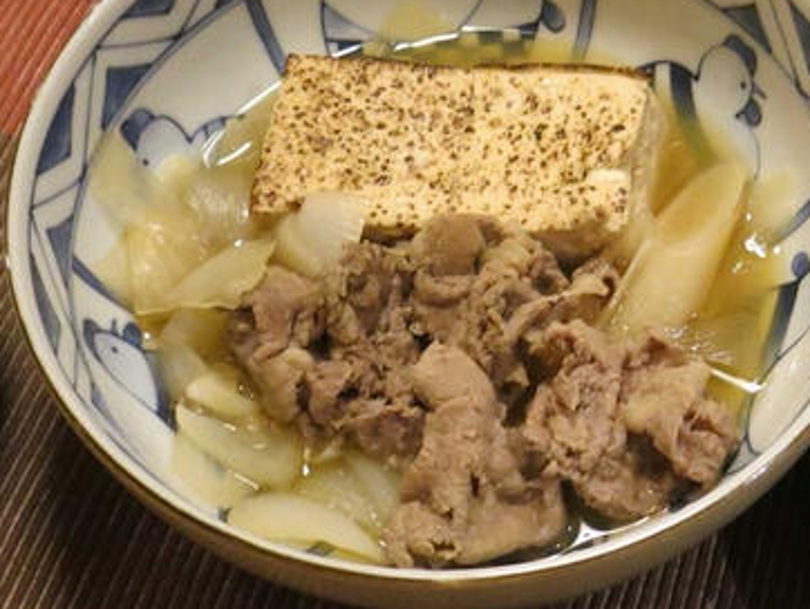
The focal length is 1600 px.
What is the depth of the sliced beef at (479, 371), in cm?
34.2
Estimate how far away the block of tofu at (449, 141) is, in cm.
38.4
